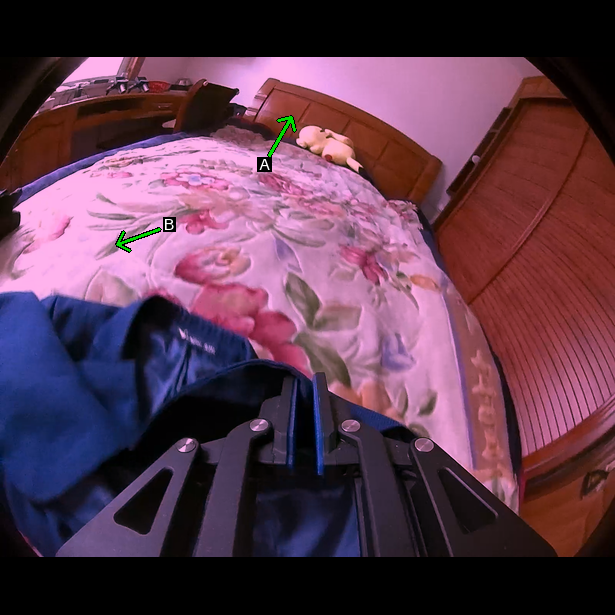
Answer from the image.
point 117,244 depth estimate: 10.8 in
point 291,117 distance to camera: 46.3 in
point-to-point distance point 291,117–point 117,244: 60.7 in
